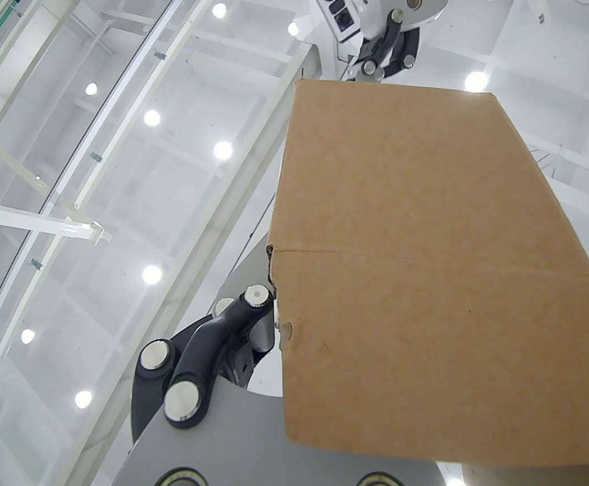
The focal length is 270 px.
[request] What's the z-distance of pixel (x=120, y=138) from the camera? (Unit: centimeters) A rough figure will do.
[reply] 302 cm.
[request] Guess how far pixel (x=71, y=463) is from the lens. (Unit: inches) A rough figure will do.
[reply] 138 in.
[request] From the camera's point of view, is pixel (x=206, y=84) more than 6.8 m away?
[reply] No.
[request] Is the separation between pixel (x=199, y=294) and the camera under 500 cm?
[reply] Yes.
